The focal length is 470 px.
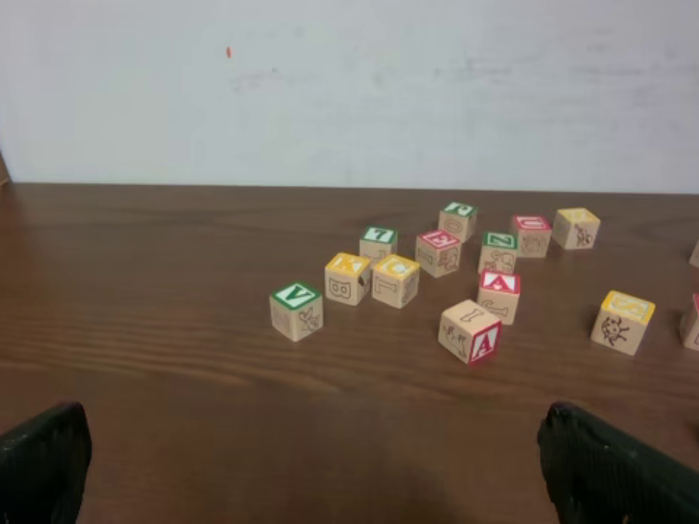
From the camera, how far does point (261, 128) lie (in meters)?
0.589

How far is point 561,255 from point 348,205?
0.235m

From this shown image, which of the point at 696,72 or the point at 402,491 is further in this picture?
the point at 696,72

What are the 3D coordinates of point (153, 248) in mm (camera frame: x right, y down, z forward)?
(-207, -15, 483)

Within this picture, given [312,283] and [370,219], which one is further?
[370,219]

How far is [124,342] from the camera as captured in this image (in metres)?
0.356

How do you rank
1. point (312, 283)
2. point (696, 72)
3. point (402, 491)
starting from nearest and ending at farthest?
point (402, 491)
point (312, 283)
point (696, 72)

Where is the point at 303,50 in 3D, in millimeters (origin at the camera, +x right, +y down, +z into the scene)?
(-54, -244, 541)

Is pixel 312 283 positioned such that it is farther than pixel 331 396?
Yes

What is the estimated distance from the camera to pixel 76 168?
0.628m

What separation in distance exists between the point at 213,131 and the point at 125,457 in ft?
1.419

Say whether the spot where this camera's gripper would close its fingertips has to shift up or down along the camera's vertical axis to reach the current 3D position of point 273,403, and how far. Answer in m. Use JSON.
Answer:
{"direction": "down", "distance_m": 0.060}

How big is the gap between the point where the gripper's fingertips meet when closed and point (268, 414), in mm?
221

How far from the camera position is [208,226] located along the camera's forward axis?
52.6 centimetres

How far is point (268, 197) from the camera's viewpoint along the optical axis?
23.34 inches

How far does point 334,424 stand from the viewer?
0.297 m

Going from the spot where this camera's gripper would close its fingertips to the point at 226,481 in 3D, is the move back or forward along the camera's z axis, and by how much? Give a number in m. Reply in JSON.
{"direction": "forward", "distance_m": 0.166}

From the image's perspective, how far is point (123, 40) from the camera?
0.542m

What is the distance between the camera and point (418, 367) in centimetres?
34.1

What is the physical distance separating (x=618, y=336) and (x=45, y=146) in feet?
2.285

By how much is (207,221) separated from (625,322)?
1.361 feet

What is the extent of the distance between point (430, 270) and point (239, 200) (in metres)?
0.272

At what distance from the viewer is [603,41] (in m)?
0.526

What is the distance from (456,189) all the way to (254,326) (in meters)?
0.348

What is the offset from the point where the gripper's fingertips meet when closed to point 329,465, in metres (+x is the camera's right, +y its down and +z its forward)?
(-0.003, 0.083, 0.177)

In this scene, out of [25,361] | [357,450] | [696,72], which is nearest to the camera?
[357,450]

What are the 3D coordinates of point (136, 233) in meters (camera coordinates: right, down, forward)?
(-0.240, -0.032, 0.512)
